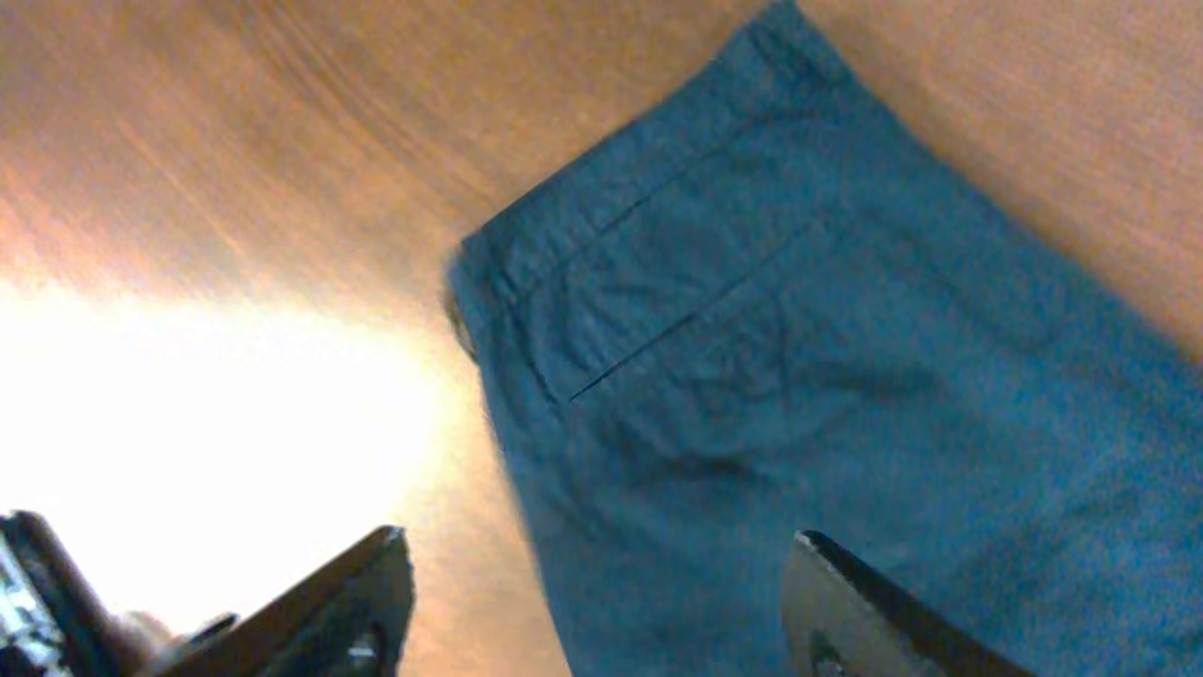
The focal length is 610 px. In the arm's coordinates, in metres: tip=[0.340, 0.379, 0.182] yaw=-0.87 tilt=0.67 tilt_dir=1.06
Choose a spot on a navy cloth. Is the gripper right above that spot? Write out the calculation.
Navy cloth: pixel (796, 350)
Spot straight below the gripper: (709, 494)
Gap right in the picture: about 0.041 m
Gap up in the picture: about 0.065 m
Picture right, in the arm's axes = (cos(yaw), sin(yaw)) = (cos(-0.87), sin(-0.87)) = (0.645, -0.764)
Picture up, in the arm's axes = (-sin(yaw), cos(yaw)) = (0.764, 0.645)
Move = gap right * picture right + gap up * picture up = 0.041 * (0.645, -0.764) + 0.065 * (0.764, 0.645) = (0.076, 0.011) m
Goal = tip + move = (0.340, 0.379) + (0.076, 0.011) = (0.416, 0.390) m
Distance to move = sqrt(0.076^2 + 0.011^2) = 0.077 m
Lined up (within 0.02 m)? 0.077 >= 0.02, so no
